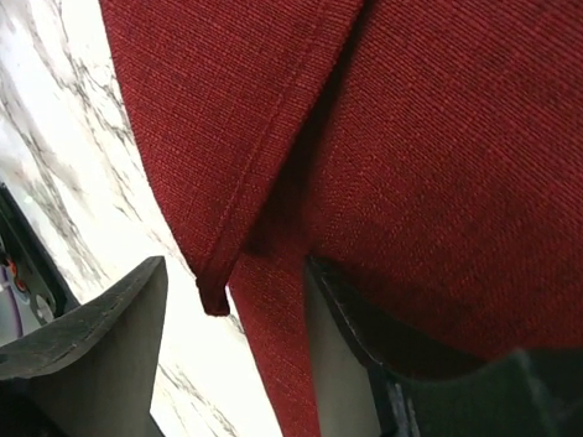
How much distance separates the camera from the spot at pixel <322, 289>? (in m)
around 0.115 m
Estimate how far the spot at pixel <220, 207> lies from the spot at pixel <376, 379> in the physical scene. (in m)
around 0.096 m
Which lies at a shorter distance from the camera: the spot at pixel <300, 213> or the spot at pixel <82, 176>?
the spot at pixel <300, 213>
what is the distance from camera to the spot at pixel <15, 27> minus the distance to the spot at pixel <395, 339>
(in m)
around 0.161 m
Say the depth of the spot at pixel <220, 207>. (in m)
around 0.150 m
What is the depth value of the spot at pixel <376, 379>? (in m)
around 0.063 m
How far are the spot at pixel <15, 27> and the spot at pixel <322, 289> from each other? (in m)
around 0.236 m
